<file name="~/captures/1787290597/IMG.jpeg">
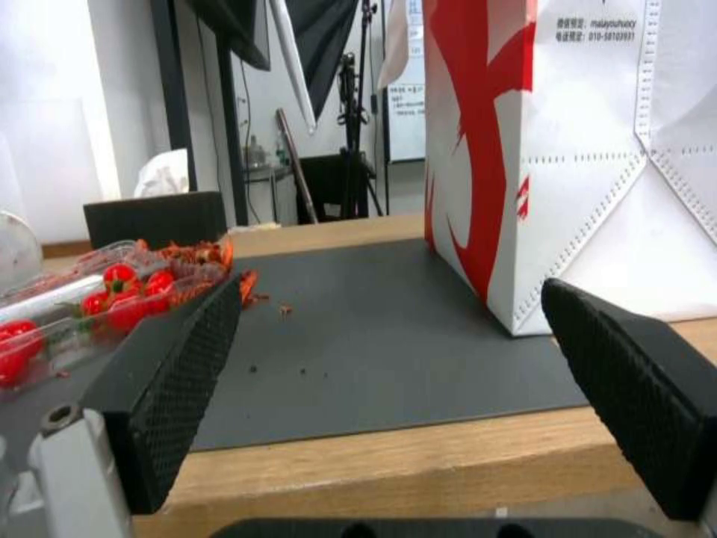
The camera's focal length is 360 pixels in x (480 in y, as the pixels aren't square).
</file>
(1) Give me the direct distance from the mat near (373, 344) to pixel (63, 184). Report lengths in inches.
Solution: 30.7 in
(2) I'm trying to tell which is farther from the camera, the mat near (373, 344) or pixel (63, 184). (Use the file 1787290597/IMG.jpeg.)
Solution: pixel (63, 184)
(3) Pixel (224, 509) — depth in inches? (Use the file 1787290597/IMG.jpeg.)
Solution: 6.7 in
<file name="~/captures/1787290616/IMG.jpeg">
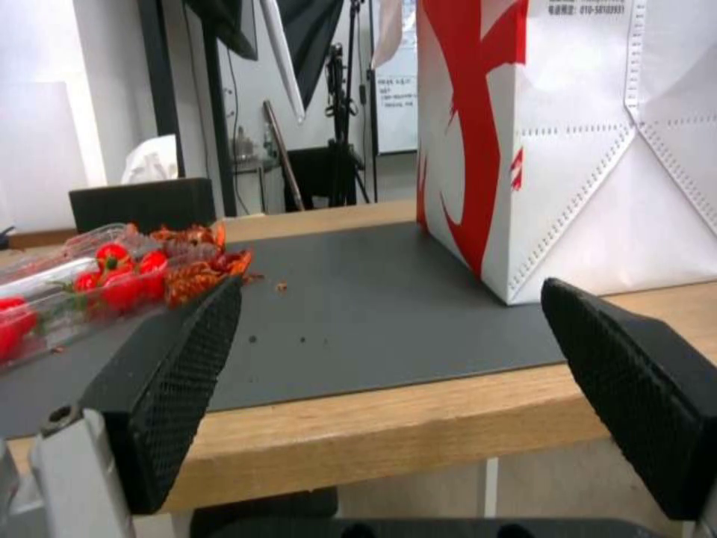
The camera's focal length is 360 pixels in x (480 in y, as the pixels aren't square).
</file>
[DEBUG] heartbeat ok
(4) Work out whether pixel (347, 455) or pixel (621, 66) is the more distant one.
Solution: pixel (621, 66)
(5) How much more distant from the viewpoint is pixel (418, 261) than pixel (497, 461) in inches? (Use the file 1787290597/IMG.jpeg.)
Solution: 11.6 in
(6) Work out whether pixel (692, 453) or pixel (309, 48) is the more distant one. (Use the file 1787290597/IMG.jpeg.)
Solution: pixel (309, 48)
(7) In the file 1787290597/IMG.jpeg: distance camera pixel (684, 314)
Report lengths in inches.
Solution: 9.7 in
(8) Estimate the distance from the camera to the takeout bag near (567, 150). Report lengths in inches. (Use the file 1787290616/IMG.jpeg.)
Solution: 9.2 in
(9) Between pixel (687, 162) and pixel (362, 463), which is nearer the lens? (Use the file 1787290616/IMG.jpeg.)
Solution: pixel (362, 463)
